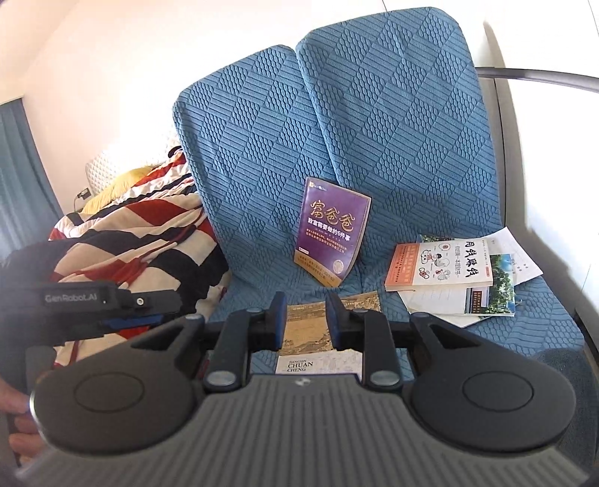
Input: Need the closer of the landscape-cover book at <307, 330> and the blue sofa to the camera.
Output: landscape-cover book
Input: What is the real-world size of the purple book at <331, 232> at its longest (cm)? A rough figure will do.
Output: 22
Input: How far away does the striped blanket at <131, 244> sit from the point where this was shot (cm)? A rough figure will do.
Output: 65
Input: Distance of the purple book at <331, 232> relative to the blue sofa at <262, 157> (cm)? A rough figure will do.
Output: 23
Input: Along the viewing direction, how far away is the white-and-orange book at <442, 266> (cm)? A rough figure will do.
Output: 52
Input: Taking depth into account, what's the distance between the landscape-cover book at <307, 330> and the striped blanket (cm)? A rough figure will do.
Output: 53
